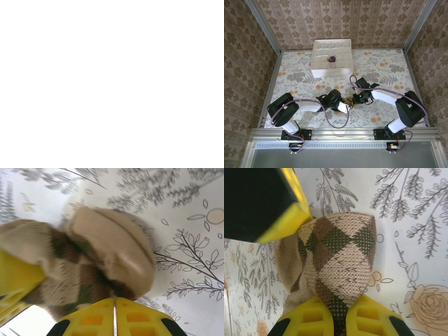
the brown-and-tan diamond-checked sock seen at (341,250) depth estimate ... 72 millimeters.
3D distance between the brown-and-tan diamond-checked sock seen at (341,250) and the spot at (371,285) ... 47 millimeters.
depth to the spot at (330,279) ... 71 millimeters.
